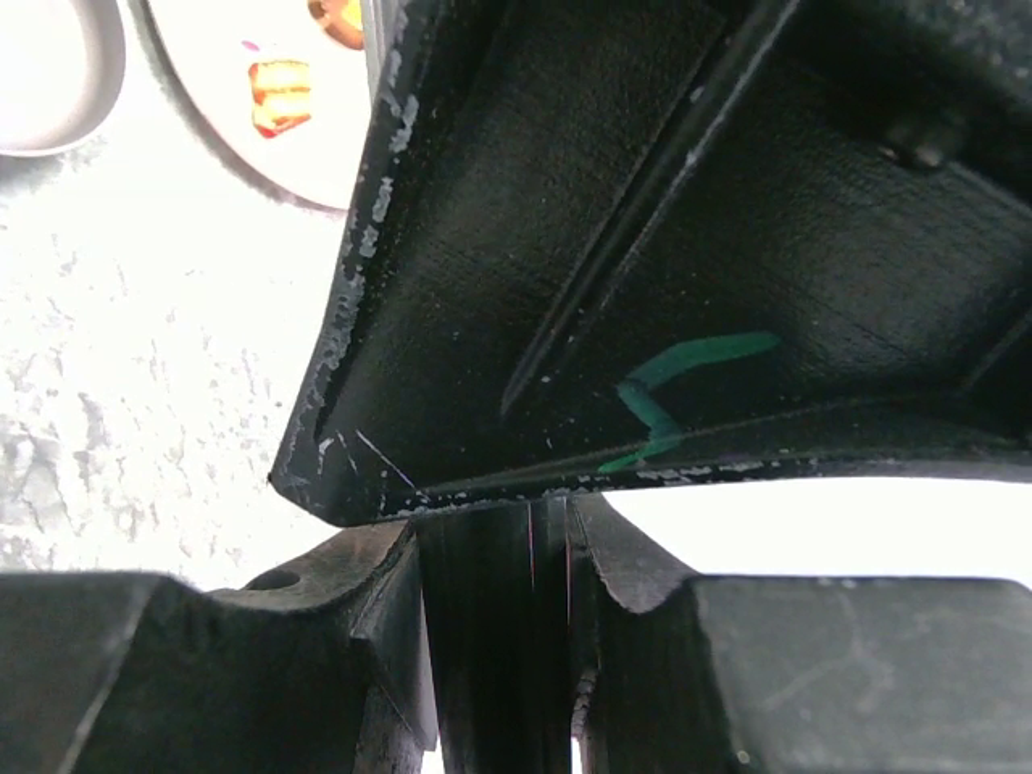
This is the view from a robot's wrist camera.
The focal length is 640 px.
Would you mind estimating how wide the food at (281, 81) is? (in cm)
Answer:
Roughly 3.1 cm.
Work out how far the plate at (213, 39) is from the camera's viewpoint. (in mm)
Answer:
Around 308 mm.
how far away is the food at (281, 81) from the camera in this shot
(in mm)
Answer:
335 mm from the camera.
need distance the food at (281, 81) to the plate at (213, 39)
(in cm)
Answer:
~3.6 cm
